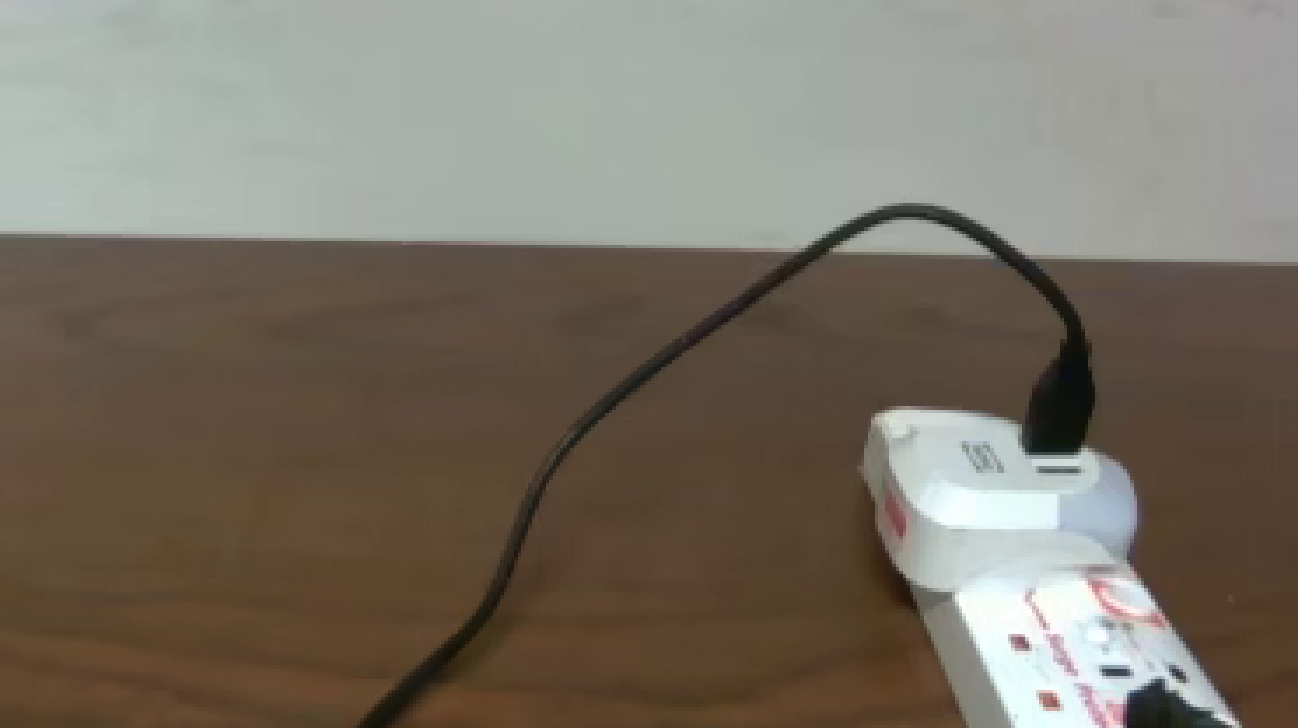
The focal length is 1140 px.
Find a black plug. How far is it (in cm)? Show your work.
Pixel: (1054, 428)
Opposite edges: (1058, 358), (1058, 453)
Span in pixels = 453 - 358 = 95 px
Physical span ≈ 2.9 cm
Distance from the camera = focal length × physical span / span in pixels = 1140 × 2.9 / 95 = 34.8 cm
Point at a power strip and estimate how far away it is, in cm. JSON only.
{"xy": [1009, 523], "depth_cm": 32.2}
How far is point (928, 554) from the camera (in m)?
0.336
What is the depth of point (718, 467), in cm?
43.5
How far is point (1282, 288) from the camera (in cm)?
57.8
